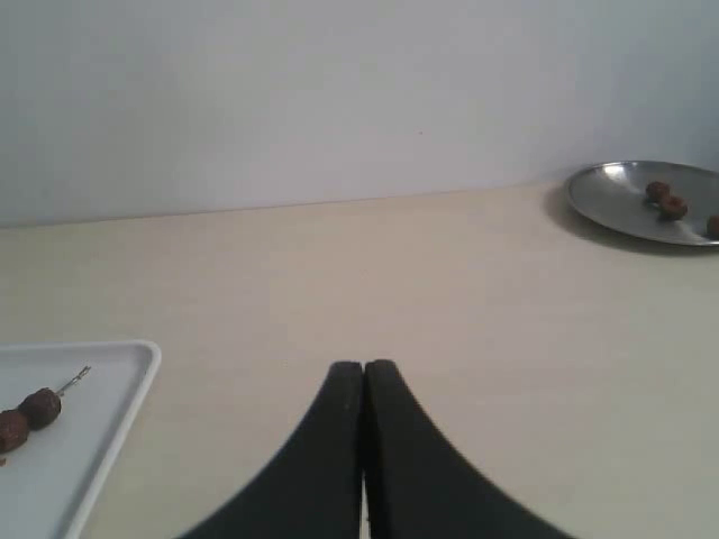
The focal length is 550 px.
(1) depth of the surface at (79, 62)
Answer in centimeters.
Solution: 59.6
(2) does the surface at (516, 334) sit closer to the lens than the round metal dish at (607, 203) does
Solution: yes
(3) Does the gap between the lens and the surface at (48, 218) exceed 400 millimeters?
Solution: yes
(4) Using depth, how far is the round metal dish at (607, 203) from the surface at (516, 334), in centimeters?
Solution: 26.2
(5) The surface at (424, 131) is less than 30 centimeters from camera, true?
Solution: no
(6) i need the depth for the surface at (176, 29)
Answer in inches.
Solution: 22.8
